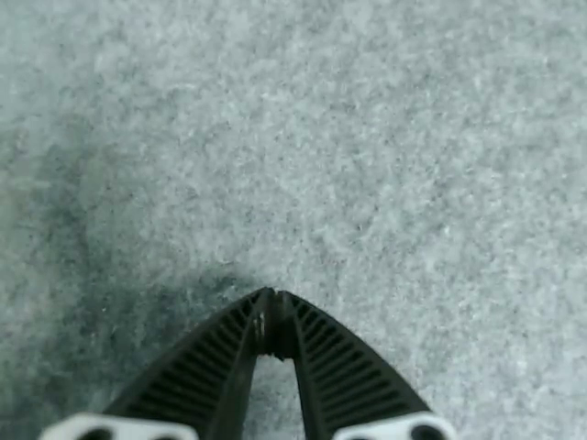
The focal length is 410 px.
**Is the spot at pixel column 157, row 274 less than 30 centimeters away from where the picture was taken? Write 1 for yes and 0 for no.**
1

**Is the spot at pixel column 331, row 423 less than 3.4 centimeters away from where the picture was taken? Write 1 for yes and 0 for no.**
0

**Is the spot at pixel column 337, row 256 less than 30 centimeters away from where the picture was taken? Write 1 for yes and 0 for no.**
1

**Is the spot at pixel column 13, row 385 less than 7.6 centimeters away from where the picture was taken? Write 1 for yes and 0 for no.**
0

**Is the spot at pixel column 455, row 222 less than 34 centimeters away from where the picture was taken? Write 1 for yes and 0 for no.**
1

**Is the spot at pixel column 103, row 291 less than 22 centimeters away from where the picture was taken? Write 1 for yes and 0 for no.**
1

